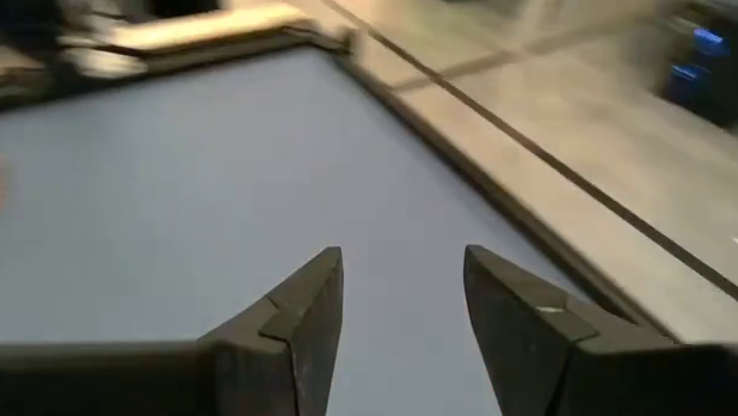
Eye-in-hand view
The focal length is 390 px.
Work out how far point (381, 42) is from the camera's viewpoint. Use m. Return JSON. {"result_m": 2.597}
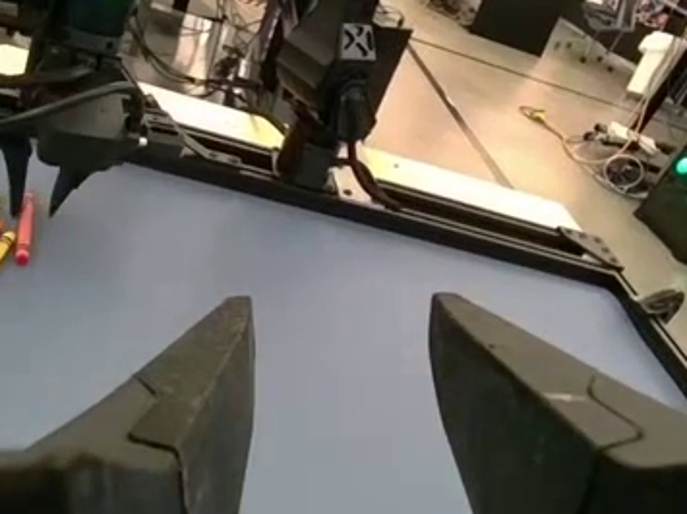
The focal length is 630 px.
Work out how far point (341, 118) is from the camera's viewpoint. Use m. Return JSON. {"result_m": 0.564}
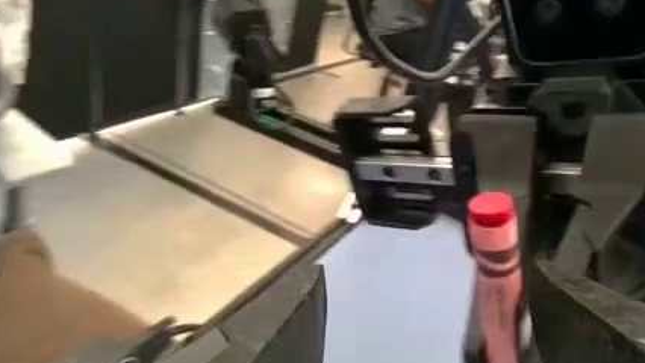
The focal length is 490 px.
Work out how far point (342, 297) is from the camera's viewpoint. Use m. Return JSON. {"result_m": 0.414}
